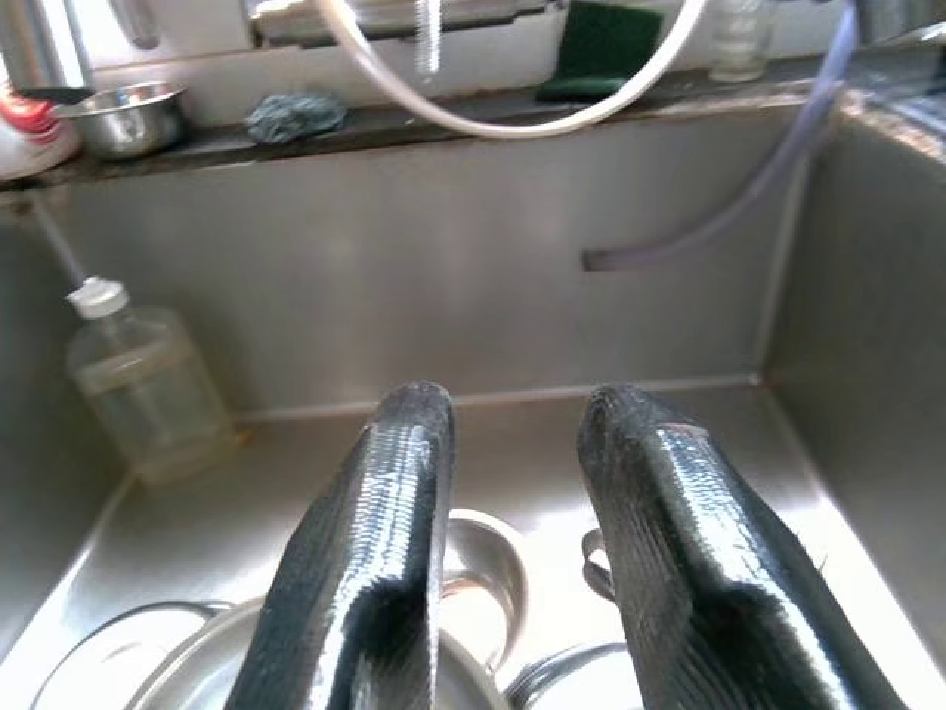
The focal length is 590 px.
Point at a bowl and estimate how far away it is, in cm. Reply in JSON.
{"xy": [129, 122], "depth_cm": 37.9}
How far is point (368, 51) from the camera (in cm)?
33.8
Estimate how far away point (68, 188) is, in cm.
40.2
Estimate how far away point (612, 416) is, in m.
0.083
